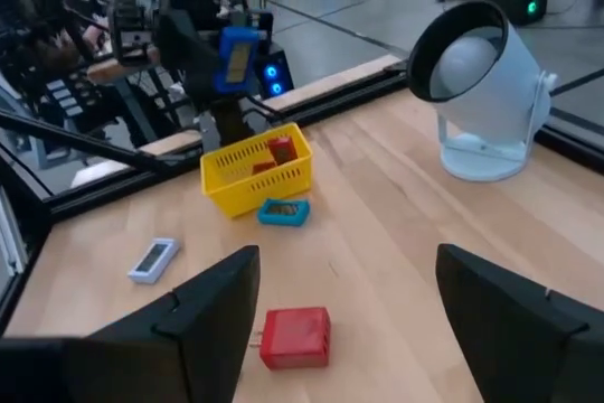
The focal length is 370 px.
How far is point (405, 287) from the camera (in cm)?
35.3
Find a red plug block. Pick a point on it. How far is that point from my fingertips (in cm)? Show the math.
Where the fingertips would meet: at (353, 262), depth ≈ 10.9 cm
Red plug block: at (295, 331), depth ≈ 31.4 cm
Forward = object depth - fingertip depth = 31.4 - 10.9 = 20.5 cm
Right of the fingertips ≈ -3.0 cm
Down from the fingertips ≈ 9.5 cm
Distance = √(forward² + right² + down²) = √(20.5² + (-3.0)² + 9.5²) = 22.8 cm
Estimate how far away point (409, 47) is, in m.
3.082
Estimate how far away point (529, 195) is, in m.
0.403
